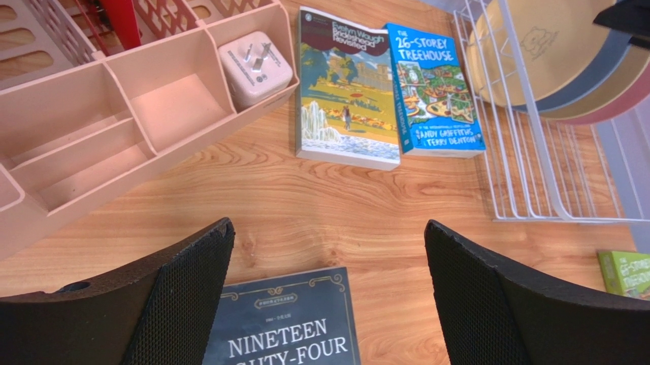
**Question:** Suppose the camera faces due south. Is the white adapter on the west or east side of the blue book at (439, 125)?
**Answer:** East.

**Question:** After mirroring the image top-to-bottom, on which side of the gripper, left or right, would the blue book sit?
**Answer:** Right.

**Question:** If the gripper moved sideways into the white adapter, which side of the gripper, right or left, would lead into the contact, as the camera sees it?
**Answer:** Left.

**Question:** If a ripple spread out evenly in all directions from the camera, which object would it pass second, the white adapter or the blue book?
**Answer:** The blue book.

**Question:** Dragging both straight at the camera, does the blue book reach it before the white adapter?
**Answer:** No.

